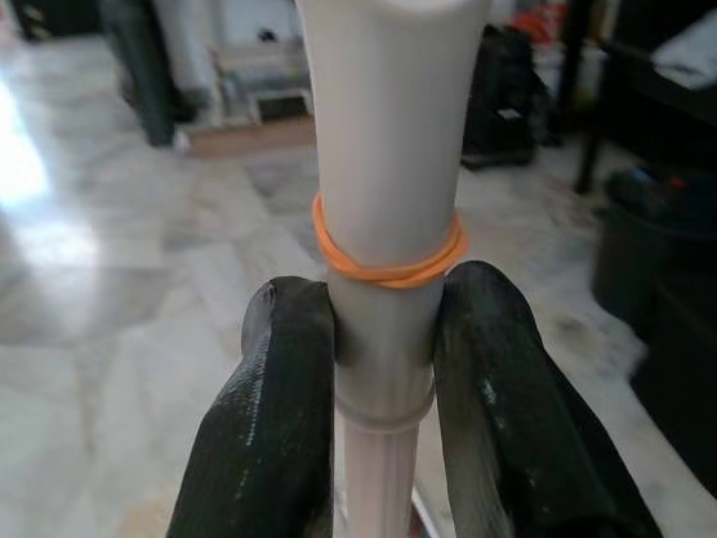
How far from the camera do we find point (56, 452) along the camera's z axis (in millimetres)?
962

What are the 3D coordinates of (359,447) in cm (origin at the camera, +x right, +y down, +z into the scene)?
(0.0, 4.0, 11.8)

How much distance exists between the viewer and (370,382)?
3.88 inches

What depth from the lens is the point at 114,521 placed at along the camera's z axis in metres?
0.873

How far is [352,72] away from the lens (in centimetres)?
6.2

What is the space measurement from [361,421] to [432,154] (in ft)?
0.191

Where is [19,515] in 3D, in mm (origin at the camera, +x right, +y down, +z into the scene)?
(-582, 424, 882)

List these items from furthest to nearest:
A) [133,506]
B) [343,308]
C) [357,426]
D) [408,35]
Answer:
[133,506] → [357,426] → [343,308] → [408,35]

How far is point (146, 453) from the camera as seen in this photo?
0.957 metres

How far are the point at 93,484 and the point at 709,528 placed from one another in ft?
3.432

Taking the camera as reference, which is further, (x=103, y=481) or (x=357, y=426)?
(x=103, y=481)

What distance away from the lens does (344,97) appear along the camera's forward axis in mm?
64

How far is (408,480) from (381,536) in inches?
0.96

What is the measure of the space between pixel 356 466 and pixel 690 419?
3.273ft

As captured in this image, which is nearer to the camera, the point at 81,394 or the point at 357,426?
the point at 357,426

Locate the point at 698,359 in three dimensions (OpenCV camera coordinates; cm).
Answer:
(56.2, 15.0, 88.1)

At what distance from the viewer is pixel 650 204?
1074mm

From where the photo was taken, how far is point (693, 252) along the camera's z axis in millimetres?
1004

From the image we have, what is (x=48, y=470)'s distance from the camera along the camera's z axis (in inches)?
36.90

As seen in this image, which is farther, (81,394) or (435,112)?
(81,394)

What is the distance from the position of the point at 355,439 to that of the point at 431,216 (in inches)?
2.36

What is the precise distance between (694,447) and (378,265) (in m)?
1.063

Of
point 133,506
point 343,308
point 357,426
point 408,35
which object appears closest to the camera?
point 408,35
